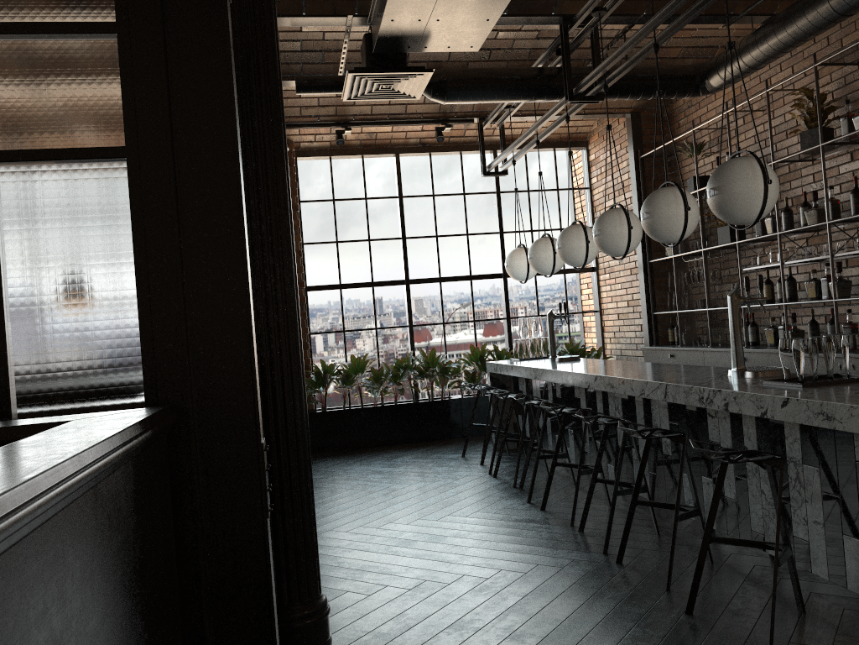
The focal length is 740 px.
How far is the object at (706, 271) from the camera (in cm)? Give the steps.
Opposite edges: (704, 256), (708, 282)
Actual span ~ 25.2 cm
Span in the image = sqrt((708 - 704)**2 + (282 - 256)**2) = 26 px
Distance = focal length * actual span / span in the image = 740 * 25.2 / 26 = 717.2 cm
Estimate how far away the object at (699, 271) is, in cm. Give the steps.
Opposite edges: (699, 258), (699, 282)
Actual span ~ 23.6 cm
Span in the image = 282 - 258 = 24 px
Distance = focal length * actual span / span in the image = 740 * 23.6 / 24 = 727.7 cm
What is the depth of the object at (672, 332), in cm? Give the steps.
Opposite edges: (672, 319), (672, 345)
Actual span ~ 28.4 cm
Span in the image = 345 - 319 = 26 px
Distance = focal length * actual span / span in the image = 740 * 28.4 / 26 = 808.3 cm
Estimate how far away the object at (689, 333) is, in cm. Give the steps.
Opposite edges: (688, 321), (689, 346)
Actual span ~ 26.6 cm
Span in the image = sqrt((689 - 688)**2 + (346 - 321)**2) = 25 px
Distance = focal length * actual span / span in the image = 740 * 26.6 / 25 = 787.4 cm
